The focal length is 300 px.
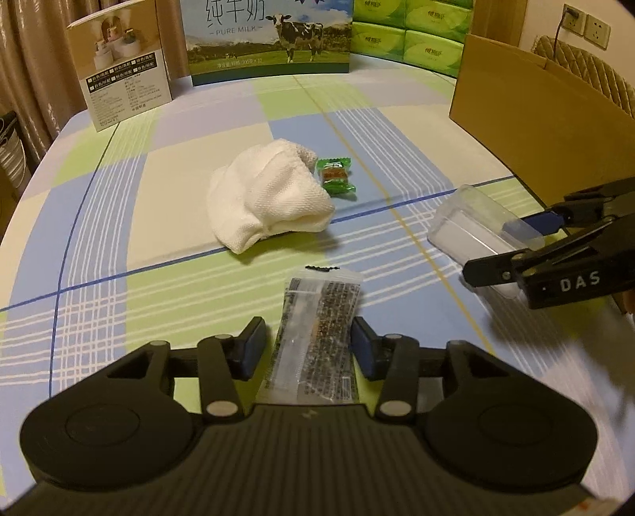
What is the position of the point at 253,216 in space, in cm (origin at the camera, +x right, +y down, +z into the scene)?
(-3.6, -2.3, 18.8)

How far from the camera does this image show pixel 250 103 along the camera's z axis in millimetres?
368

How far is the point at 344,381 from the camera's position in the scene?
0.429 ft

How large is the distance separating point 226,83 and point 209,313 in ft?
1.348

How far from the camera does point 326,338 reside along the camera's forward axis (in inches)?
5.58

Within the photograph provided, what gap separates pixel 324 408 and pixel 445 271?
168 millimetres

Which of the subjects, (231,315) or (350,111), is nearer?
(231,315)

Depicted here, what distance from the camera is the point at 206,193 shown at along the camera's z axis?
24.9 centimetres

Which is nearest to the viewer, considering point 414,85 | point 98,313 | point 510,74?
point 98,313

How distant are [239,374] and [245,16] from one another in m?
0.487

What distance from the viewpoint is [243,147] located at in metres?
0.294

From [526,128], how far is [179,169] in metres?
0.370

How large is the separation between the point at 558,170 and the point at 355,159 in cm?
21.7

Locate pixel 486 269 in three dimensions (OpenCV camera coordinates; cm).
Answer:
(11.2, 1.1, 16.4)

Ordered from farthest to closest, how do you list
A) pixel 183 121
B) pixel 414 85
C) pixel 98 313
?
pixel 414 85 → pixel 183 121 → pixel 98 313

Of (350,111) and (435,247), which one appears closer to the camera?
(435,247)

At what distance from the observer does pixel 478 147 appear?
0.312m

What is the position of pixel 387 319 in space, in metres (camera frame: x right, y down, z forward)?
(0.048, 0.041, 0.177)

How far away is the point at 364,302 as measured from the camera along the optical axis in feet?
0.607

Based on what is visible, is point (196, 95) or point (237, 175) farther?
point (196, 95)

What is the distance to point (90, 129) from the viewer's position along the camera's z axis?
1.166 feet

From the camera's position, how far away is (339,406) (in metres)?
0.063
